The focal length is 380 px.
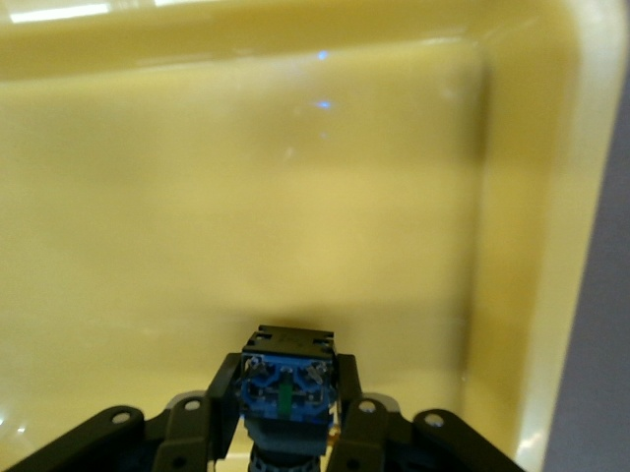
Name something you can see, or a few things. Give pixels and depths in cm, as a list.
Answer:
- tray floor (296, 197): 15.0 cm

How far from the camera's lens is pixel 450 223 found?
0.151 meters

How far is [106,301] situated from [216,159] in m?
0.088

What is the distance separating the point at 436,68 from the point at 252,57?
63 millimetres

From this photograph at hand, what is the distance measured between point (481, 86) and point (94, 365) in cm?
21.3

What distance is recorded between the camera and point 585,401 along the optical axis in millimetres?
180

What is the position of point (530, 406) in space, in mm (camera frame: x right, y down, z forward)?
(85, 68, 151)

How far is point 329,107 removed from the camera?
13.7 cm

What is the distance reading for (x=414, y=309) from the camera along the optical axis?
167 mm

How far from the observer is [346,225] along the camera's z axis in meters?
0.154

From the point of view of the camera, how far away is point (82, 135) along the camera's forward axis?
0.145 m

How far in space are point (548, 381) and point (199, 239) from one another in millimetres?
150

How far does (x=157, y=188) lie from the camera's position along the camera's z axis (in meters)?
0.152

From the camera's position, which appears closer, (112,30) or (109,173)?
(112,30)

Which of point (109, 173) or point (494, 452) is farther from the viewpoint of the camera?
point (109, 173)

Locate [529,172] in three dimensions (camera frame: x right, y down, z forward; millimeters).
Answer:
(70, -22, 126)

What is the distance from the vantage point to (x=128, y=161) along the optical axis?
14.8cm

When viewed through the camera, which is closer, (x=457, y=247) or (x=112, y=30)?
(x=112, y=30)
